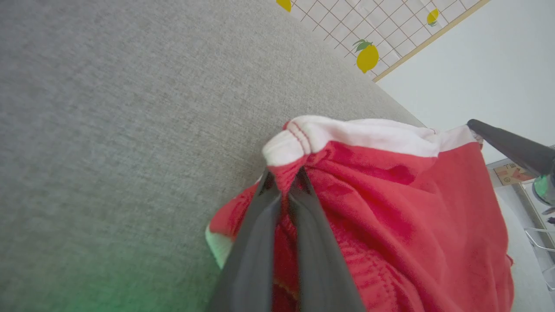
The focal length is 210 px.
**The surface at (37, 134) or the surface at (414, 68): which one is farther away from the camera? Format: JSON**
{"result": "surface at (414, 68)"}

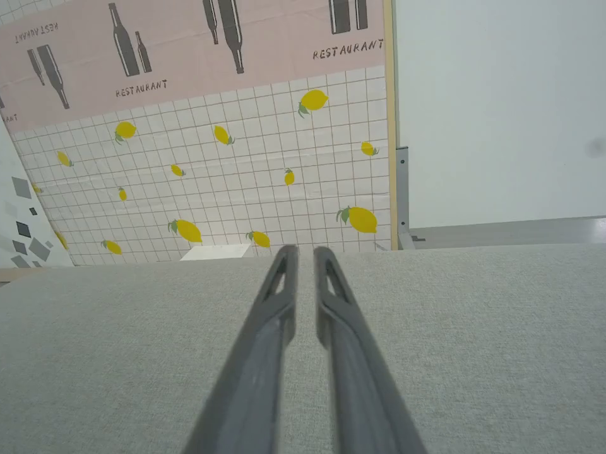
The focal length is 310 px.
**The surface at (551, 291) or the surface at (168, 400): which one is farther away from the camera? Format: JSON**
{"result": "surface at (551, 291)"}

